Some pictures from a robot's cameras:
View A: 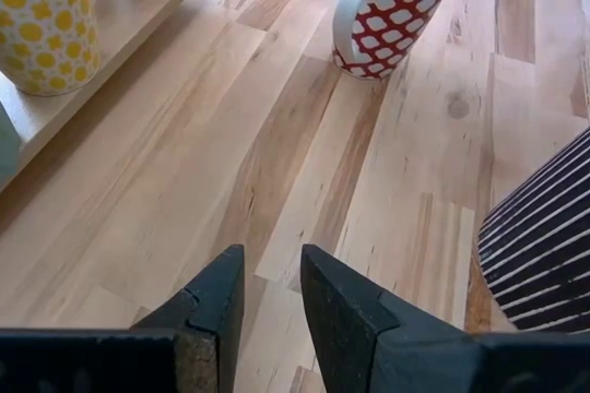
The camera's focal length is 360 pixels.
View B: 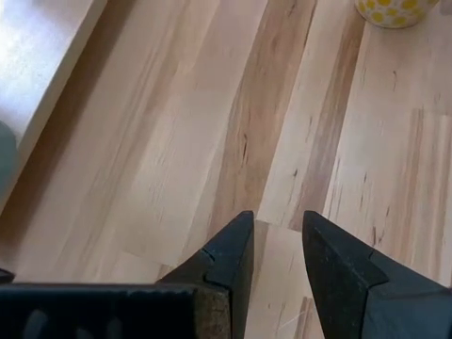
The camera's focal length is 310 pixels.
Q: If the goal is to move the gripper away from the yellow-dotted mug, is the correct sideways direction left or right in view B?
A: left
